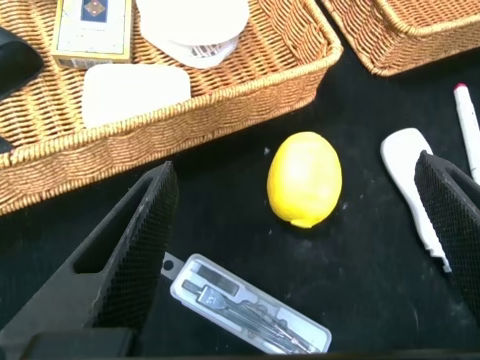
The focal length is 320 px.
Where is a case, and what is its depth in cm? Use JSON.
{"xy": [246, 310], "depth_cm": 24.2}
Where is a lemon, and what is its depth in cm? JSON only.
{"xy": [304, 180], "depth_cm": 24.8}
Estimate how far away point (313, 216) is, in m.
0.254
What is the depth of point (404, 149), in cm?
31.5
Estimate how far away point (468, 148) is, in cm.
36.7
